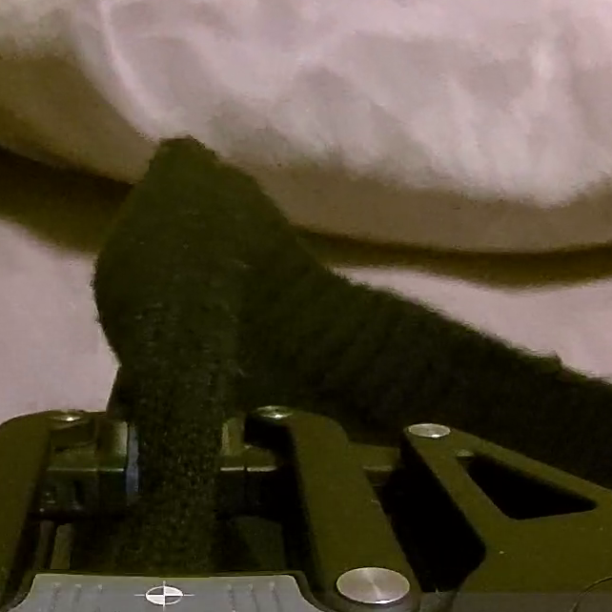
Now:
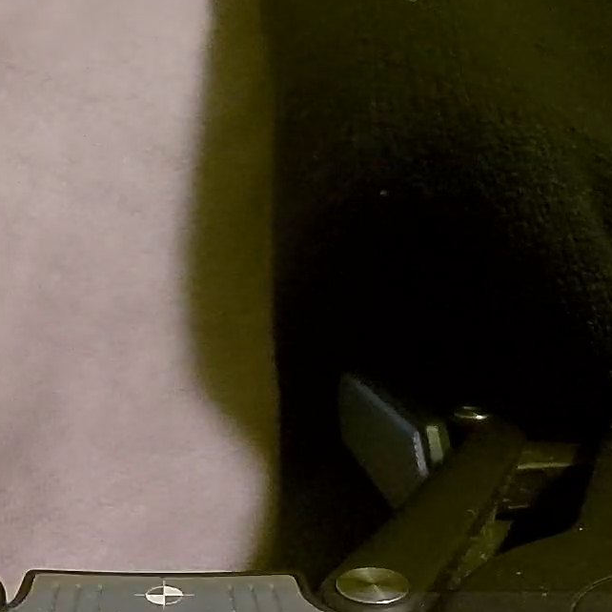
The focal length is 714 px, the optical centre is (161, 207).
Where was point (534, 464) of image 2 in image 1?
on the gripper
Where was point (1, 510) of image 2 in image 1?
out of view
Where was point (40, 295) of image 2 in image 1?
out of view
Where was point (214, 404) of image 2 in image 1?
out of view
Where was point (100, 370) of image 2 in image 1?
out of view
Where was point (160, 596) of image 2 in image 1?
on the gripper
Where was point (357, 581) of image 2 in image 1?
on the gripper
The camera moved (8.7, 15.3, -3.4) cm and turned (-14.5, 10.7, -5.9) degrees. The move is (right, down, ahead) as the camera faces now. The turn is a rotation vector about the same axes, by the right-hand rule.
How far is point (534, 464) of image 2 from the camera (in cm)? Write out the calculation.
Match in image 1: it moves with the camera, so can't triangulate
Estimated depth ≈ 8.6 cm
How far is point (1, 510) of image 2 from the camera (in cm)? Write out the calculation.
Match in image 1: out of view, so can't triangulate
Estimated depth ≈ 13.8 cm
